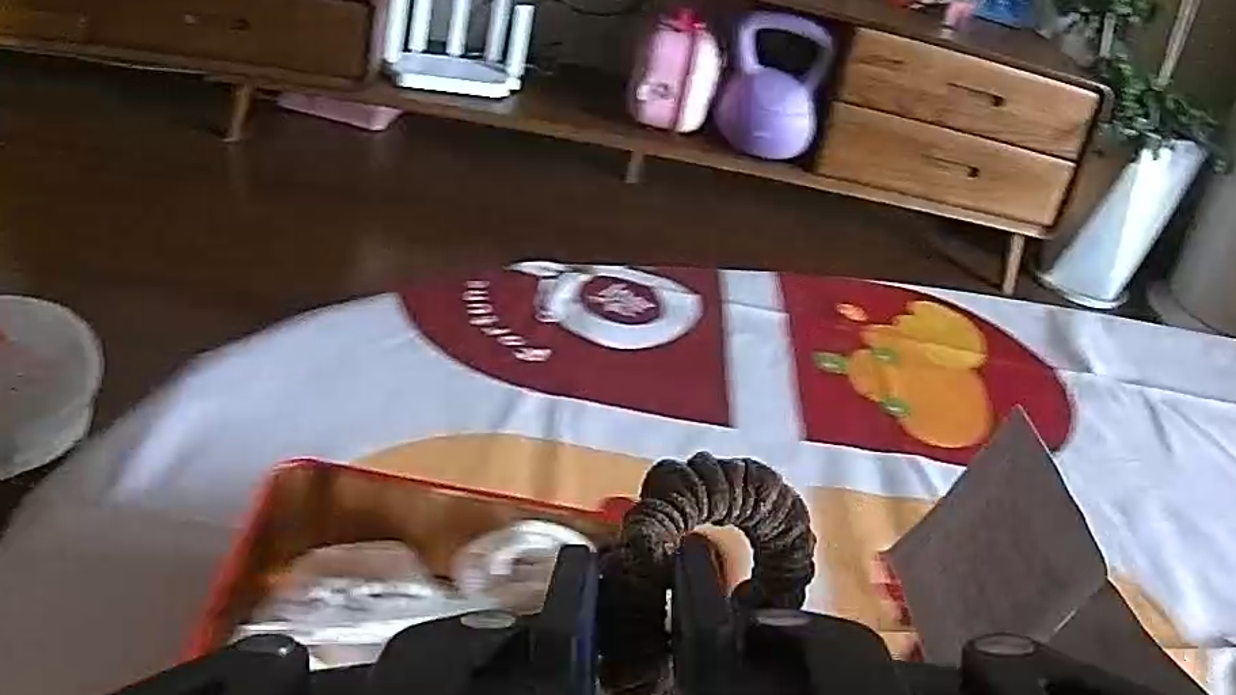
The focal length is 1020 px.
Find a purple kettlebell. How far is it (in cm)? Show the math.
Position in the image: (765, 111)
Opposite edges: (758, 156), (789, 14)
Size in pixels = sqrt((789 - 758)^2 + (156 - 14)^2) = 145 px
Actual size ≈ 26.8 cm
Depth = focal length * actual size / size in pixels = 1020 * 26.8 / 145 = 188.5 cm
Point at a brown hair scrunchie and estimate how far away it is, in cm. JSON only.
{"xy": [706, 492], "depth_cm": 16.5}
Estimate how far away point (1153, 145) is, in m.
1.766
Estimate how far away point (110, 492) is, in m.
0.426
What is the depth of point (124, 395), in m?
1.231
